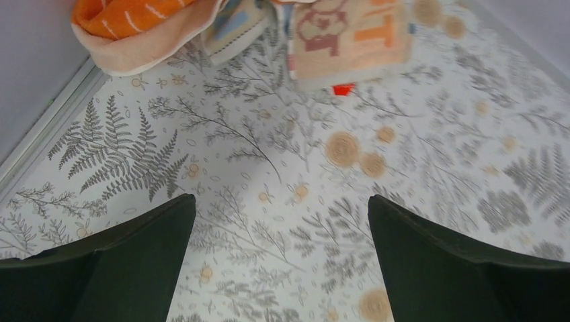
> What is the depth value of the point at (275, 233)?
31.5 cm
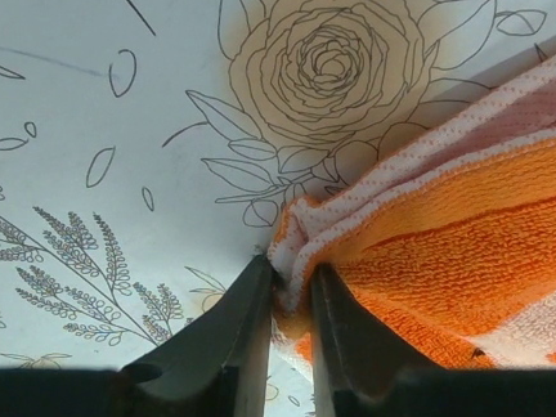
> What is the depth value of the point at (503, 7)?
10.9 cm
